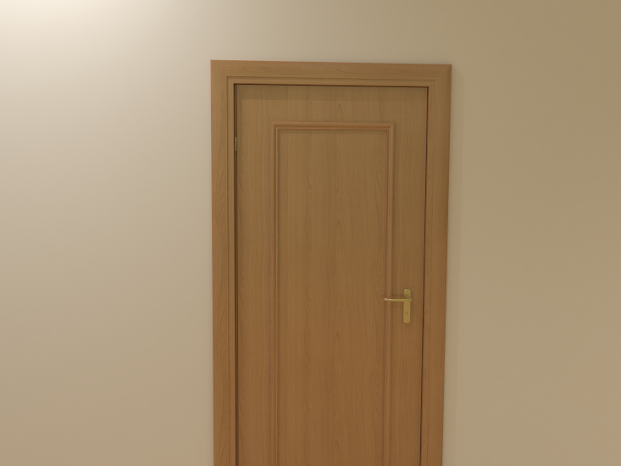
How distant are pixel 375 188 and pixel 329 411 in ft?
3.34

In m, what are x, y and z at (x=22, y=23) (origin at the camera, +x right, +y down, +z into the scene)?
(-1.17, -0.86, 3.09)

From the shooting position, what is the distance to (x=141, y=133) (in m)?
3.18

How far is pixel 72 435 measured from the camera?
3301 millimetres

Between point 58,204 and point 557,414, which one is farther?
point 557,414

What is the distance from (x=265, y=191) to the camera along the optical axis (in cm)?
325

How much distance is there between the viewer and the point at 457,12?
321 cm

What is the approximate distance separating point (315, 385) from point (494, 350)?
826 millimetres

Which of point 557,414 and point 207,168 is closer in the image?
point 207,168

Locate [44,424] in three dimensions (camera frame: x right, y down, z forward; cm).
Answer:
(-115, 82, 329)

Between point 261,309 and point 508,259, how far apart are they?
113 centimetres

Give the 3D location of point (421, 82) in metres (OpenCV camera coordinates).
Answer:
(0.48, -0.65, 3.22)

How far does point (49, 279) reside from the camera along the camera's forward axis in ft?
10.6

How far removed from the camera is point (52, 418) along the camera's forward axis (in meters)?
3.29

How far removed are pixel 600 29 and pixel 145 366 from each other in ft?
8.14

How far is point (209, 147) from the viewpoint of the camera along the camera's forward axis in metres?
3.20

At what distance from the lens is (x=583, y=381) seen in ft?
11.3

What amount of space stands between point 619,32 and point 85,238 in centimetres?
249

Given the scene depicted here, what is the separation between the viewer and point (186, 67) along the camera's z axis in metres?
3.16

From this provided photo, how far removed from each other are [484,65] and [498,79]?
88 mm
